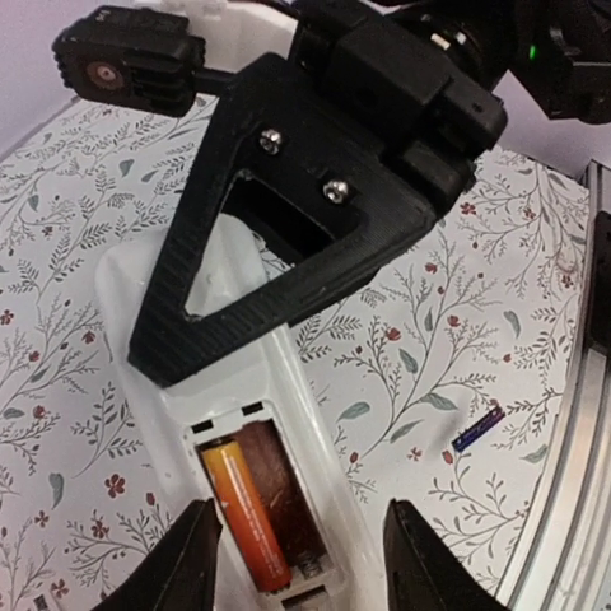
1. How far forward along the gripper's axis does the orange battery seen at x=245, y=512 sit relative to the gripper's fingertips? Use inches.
0.2 in.
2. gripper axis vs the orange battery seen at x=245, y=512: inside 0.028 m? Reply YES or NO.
YES.
